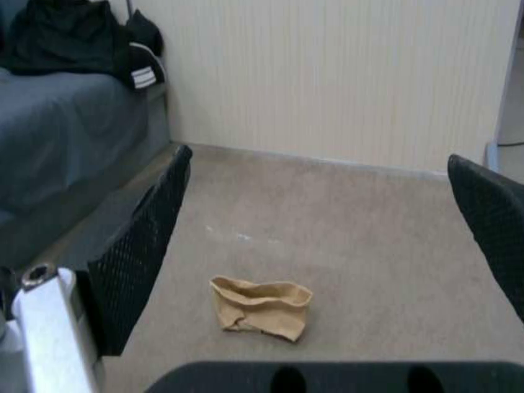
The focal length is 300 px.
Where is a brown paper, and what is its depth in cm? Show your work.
Location: (273, 308)
Edges: (214, 297), (305, 314)
Span in the image = sqrt((305 - 214)^2 + (314 - 297)^2) = 93 px
Physical span: about 18.5 cm
Depth = focal length * physical span / span in the image = 300 * 18.5 / 93 = 59.7 cm
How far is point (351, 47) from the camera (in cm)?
100.6
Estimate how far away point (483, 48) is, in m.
0.92
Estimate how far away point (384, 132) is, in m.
1.07
